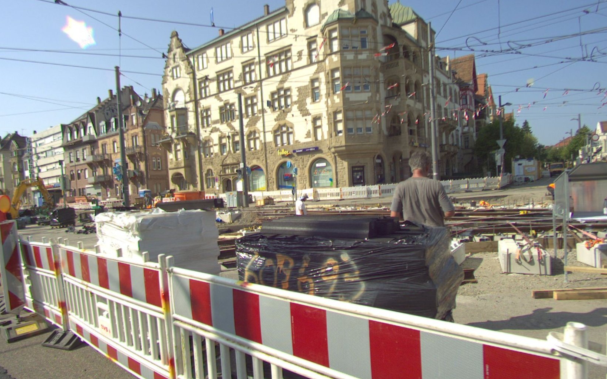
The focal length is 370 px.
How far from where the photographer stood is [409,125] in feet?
137

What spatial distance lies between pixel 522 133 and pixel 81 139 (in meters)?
73.4

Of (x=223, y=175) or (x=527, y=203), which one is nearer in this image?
(x=527, y=203)

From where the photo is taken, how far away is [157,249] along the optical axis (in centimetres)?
1038

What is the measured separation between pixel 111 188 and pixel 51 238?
156ft

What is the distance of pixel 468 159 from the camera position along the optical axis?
213ft

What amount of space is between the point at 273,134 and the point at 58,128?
2174 inches

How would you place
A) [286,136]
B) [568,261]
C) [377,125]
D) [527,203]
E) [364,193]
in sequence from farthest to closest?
1. [286,136]
2. [377,125]
3. [364,193]
4. [527,203]
5. [568,261]

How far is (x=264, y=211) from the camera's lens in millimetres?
25401

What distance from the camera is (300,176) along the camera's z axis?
36.9 metres

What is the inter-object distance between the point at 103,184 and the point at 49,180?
1028 inches

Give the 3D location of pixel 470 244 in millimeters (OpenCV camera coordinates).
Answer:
(4238, 1357, 9702)

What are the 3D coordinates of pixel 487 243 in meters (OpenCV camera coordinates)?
(4.67, 1.36, 9.74)

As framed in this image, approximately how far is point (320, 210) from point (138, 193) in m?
30.3

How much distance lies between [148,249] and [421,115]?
35897mm

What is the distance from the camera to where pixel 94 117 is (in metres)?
61.4

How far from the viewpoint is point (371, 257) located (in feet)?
29.5

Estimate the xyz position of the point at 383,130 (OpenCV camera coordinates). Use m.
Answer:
(7.79, -5.66, 37.17)

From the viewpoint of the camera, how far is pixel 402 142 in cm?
3650

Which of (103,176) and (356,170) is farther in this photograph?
(103,176)

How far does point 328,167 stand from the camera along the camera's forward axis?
118 feet

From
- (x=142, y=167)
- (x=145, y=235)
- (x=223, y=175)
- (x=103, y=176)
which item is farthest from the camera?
(x=103, y=176)

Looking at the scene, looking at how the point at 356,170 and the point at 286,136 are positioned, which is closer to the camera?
the point at 356,170
